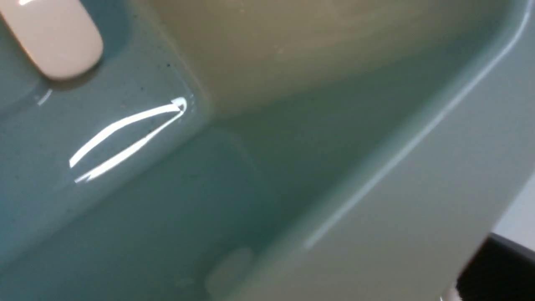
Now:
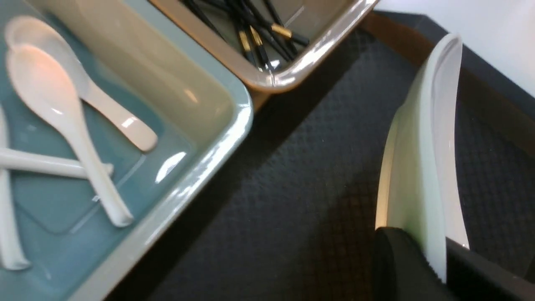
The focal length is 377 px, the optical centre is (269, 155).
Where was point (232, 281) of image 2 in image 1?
out of view
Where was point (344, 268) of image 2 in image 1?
out of view
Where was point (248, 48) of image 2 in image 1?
out of view
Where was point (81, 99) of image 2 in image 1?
out of view
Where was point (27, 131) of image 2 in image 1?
out of view
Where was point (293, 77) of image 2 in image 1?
out of view
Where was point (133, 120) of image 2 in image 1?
out of view
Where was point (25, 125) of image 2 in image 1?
out of view
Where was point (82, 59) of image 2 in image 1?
out of view
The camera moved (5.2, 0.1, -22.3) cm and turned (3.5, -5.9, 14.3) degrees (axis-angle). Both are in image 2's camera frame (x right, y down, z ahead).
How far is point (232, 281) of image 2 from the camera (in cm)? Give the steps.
In image 1: out of view, so can't triangulate
Depth: about 30.7 cm
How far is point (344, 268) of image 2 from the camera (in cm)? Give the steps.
In image 1: out of view, so can't triangulate
Depth: about 32.5 cm
